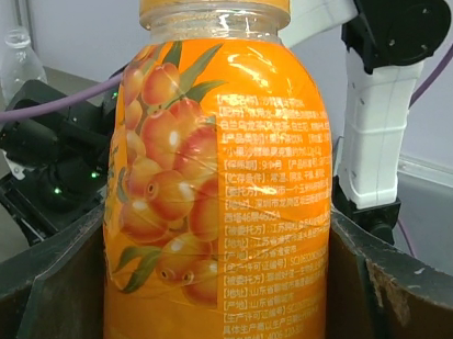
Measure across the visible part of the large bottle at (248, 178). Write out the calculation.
Actual size ≈ 5.4 cm
Edges: (110, 173), (330, 182)
Size in pixels = sqrt((330 - 110)^2 + (182 - 173)^2) = 220 px
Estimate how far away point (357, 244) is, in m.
0.102
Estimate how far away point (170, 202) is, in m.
0.091
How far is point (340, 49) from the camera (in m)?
0.770
